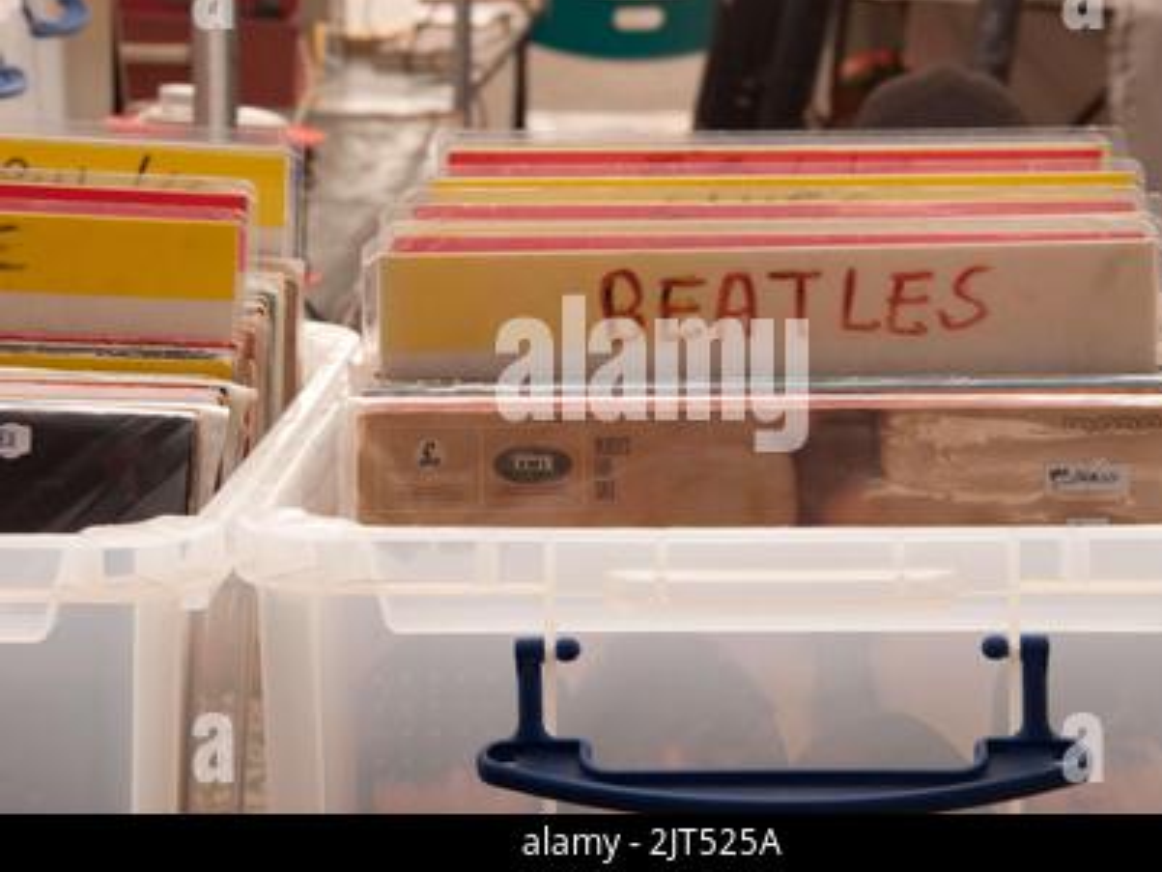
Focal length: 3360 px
Query: What is the length of the cardboard divider card located at x=801, y=285 at its widest or tallest, whichever is longer, in feet? Round it. Digits only.
Result: 1
